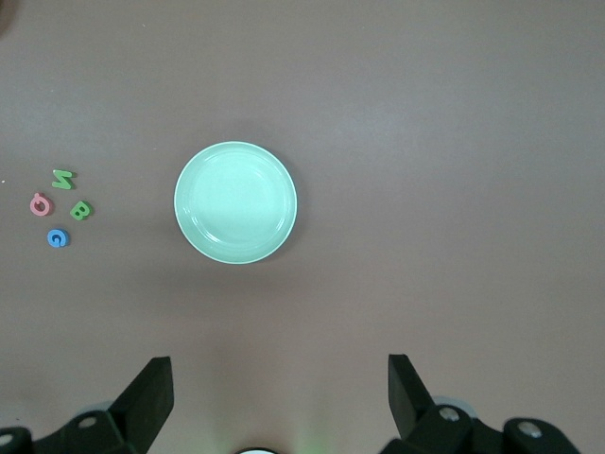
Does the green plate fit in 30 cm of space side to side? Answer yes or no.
Yes.
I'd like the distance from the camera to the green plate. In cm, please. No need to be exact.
That's 61 cm.
